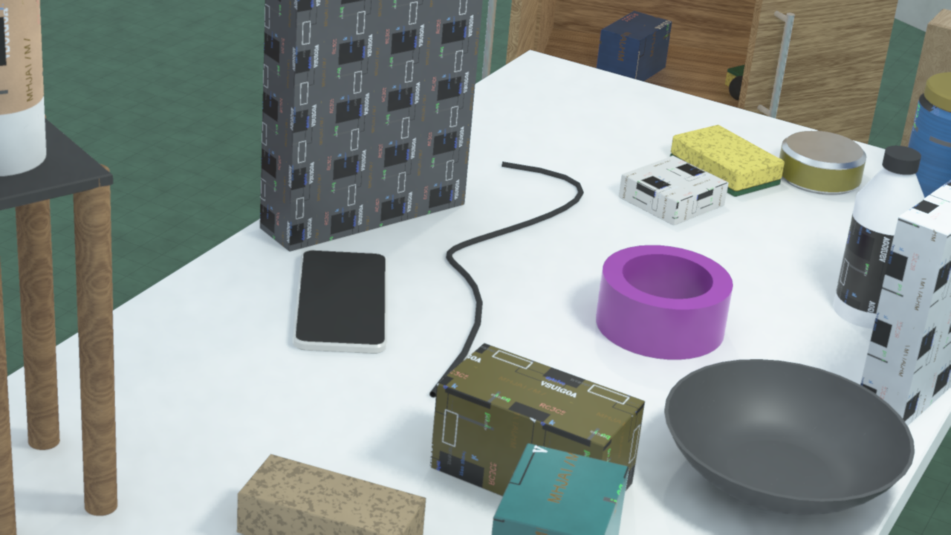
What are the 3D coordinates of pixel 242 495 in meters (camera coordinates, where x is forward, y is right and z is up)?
(1.130, -0.155, -0.151)

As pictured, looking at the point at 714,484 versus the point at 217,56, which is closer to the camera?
the point at 714,484

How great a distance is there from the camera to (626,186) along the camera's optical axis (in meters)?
1.633

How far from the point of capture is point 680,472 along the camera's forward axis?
1.252m

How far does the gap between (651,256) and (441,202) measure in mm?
233

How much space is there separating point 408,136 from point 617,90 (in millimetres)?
427

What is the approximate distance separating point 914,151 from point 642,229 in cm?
27.8

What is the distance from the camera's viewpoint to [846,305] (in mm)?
1465

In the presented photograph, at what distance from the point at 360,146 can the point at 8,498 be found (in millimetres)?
513

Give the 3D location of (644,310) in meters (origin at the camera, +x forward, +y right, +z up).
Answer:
(1.373, 0.136, -0.035)

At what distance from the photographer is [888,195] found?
1413 millimetres

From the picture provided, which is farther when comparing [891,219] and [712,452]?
[891,219]

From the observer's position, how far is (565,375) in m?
1.218

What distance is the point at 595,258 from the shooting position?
153.3cm

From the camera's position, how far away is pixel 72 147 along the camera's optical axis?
1062mm

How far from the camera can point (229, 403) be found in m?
1.281

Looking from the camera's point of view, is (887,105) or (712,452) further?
(887,105)
